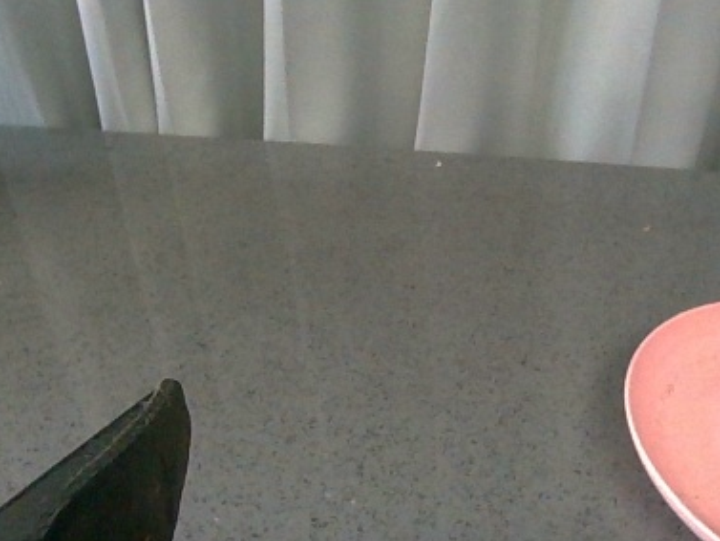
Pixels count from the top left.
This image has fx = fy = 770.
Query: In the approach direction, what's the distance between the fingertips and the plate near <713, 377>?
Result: 281 millimeters along the approach axis.
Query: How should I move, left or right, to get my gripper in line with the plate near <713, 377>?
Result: I'd say right.
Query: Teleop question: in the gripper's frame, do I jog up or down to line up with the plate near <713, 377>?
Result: You'd move down.
